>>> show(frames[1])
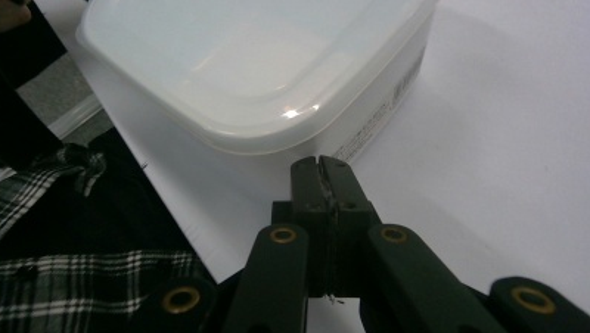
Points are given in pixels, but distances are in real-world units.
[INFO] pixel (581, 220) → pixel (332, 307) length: 10.0 centimeters
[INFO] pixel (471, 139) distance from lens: 14.5 centimeters
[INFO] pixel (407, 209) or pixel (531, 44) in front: pixel (407, 209)
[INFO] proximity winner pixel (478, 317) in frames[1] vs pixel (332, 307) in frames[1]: pixel (478, 317) in frames[1]
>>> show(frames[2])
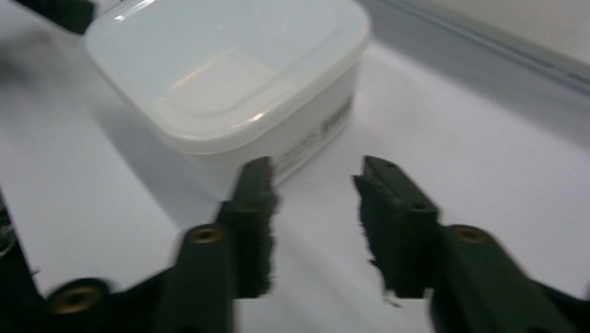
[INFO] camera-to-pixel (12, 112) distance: 22.7 centimeters
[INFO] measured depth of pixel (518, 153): 17.9 centimeters
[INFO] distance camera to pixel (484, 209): 16.3 centimeters
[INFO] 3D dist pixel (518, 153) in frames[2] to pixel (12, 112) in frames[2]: 33.4 centimeters
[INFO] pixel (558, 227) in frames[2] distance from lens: 15.6 centimeters
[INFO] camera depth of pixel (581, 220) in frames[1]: 12.2 centimeters
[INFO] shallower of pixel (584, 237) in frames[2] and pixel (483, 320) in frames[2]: pixel (483, 320) in frames[2]
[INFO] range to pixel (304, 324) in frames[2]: 14.2 centimeters
